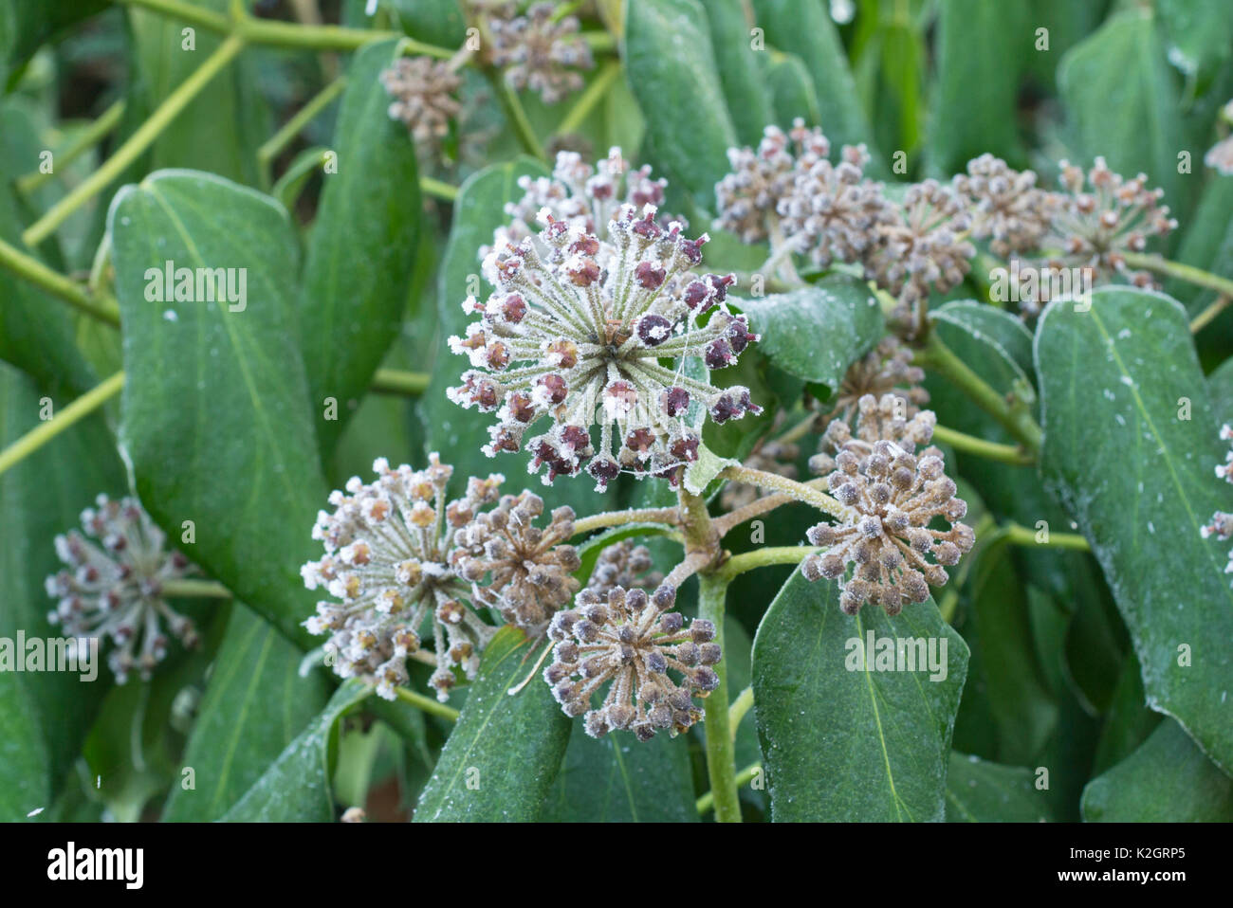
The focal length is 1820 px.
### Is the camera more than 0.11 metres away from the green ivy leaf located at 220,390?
yes

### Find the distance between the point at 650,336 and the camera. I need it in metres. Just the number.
0.192

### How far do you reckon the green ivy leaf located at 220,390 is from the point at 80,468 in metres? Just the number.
0.060

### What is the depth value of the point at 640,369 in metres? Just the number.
0.198

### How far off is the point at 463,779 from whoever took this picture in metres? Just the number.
0.215

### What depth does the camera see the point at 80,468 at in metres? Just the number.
0.317

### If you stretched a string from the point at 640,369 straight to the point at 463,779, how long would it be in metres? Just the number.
0.055

